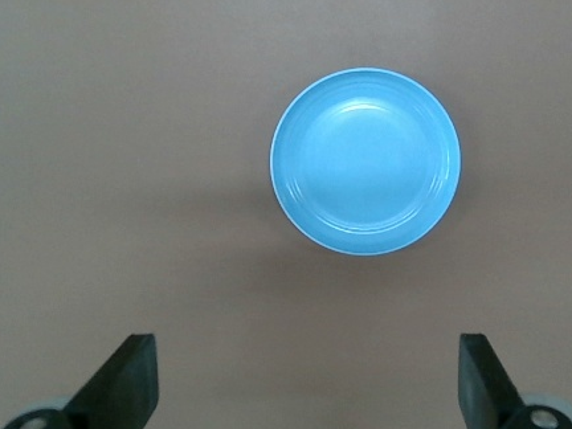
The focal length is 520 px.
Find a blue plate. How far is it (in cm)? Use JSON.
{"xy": [366, 155], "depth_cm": 55.0}
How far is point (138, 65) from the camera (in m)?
0.54
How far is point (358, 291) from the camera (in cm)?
57.6
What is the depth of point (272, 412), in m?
0.59
